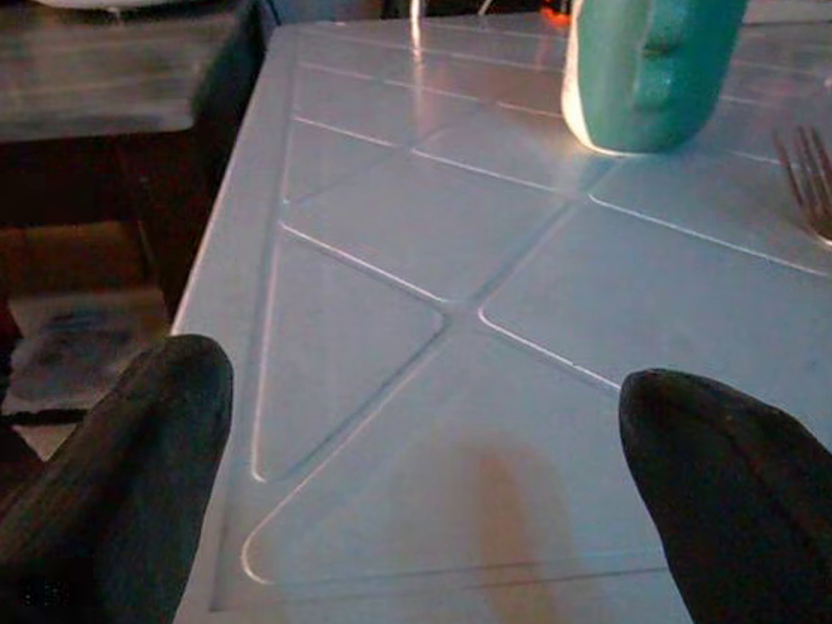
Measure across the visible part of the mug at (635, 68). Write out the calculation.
Real size ≈ 7.1 cm
Opposite edges: (565, 68), (726, 68)
Apparent size = 726 - 565 = 161 px
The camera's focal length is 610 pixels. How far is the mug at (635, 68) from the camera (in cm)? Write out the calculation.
Distance from the camera = focal length * real size / apparent size = 610 * 7.1 / 161 = 26.9 cm
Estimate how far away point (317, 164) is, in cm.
31.3
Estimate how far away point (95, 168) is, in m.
0.426
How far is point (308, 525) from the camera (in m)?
0.136
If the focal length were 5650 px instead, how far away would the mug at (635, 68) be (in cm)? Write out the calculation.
Distance from the camera = focal length * real size / apparent size = 5650 * 7.1 / 161 = 249.2 cm
